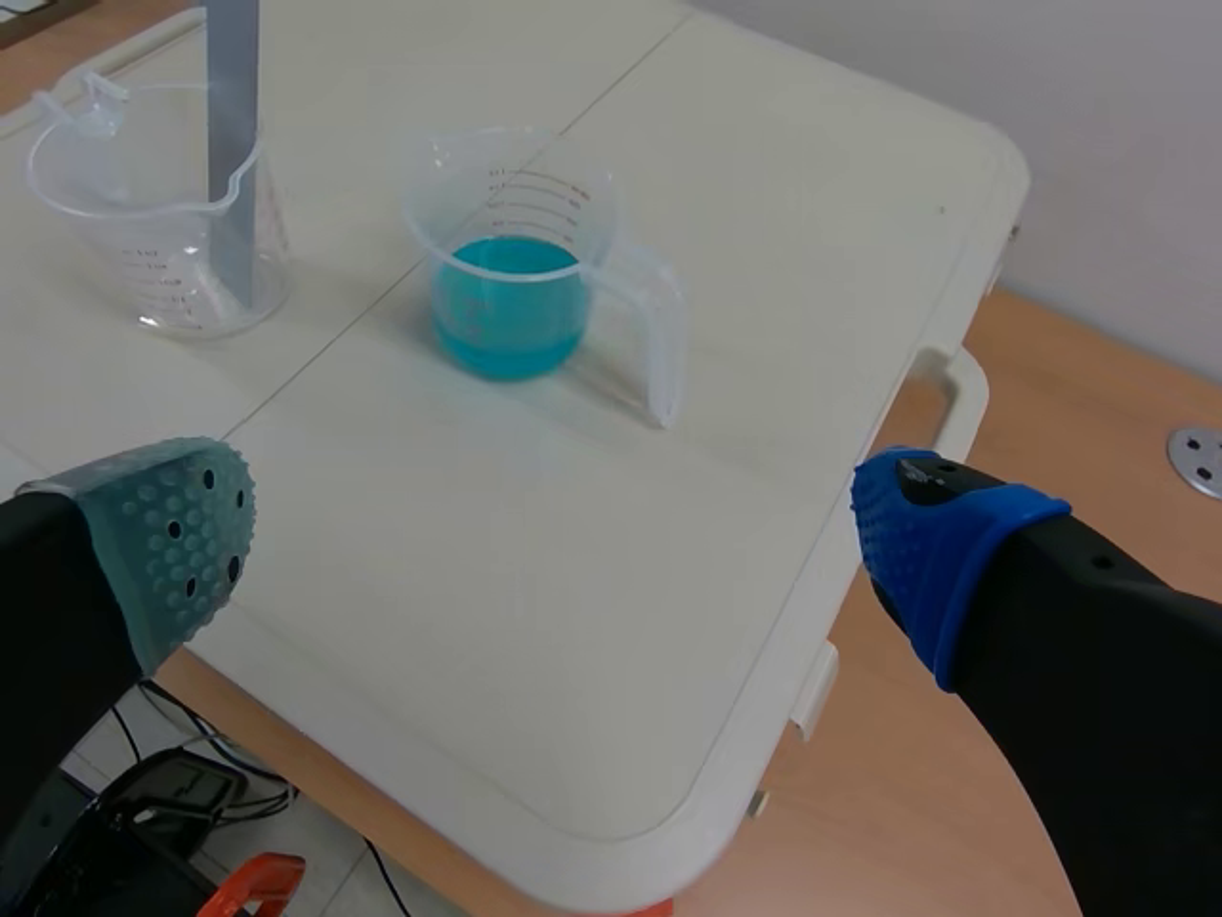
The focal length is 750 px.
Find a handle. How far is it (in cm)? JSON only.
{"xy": [638, 281], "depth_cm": 31.6}
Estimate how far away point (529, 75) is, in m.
0.493
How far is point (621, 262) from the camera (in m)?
0.316
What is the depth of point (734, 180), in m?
0.455
